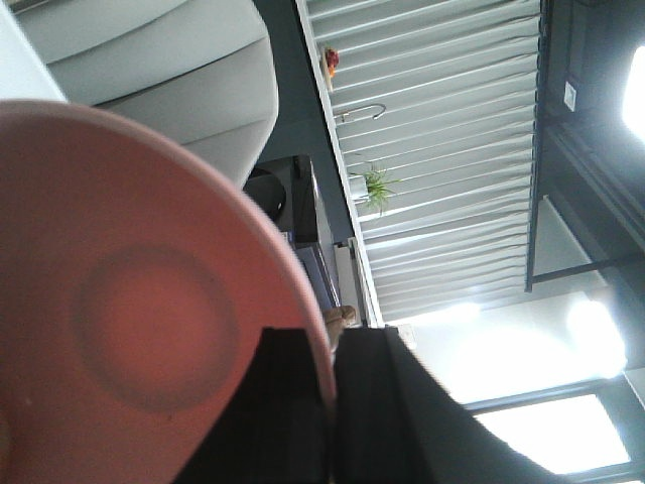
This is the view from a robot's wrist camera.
[request] Depth check: is point (x=247, y=114) in front of point (x=120, y=41) from the camera's point of view? True or false?
[reply] False.
[request] Checking: how far is point (x=89, y=425) from my camera right now?
[reply] 16.2 centimetres.
[request] Given point (x=66, y=230) and point (x=228, y=99), return the one farther from the camera.
[reply] Point (x=228, y=99).
[request] I want to know how far point (x=164, y=210) is from the camera.
[reply] 14.6 centimetres.
[request] In this picture, how far from the camera is point (x=157, y=390)?
[reply] 16.6 centimetres.
[request] Estimate, in the real 3D scene, the distance from point (x=247, y=114) to point (x=66, y=230).
[reply] 92.6 centimetres.
